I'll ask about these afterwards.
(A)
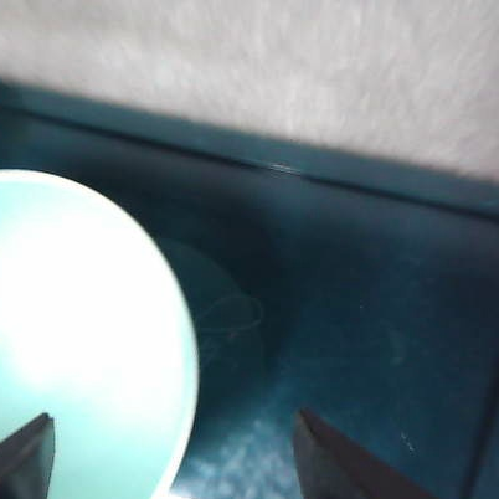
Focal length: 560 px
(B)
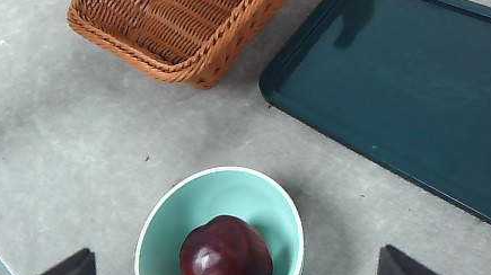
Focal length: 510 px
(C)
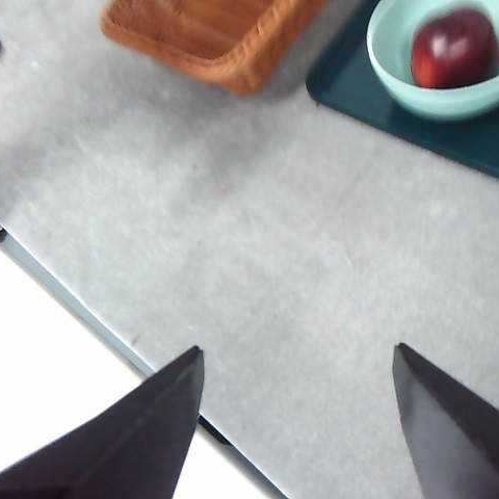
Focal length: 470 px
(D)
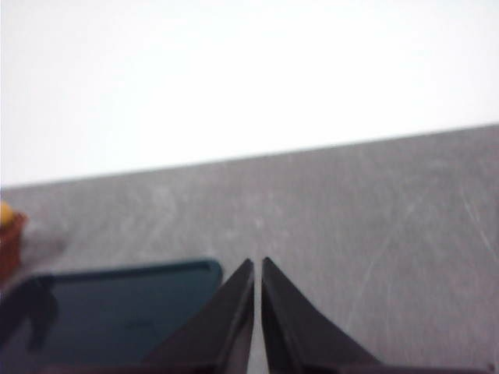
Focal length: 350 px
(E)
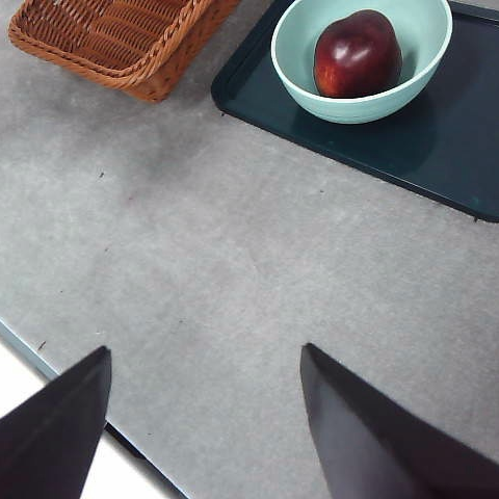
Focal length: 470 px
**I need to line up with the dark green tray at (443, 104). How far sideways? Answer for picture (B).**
About 0.159 metres to the right.

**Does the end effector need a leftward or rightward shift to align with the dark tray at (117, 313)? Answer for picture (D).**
Left for the dark tray at (117, 313).

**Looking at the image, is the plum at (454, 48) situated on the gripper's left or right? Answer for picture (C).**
The plum at (454, 48)? right.

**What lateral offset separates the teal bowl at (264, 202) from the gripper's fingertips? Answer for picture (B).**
It comes to 0.020 metres to the right.

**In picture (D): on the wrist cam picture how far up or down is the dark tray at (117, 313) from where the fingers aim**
You need 0.194 metres down.

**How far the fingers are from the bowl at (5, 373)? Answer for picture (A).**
Something like 0.114 metres.

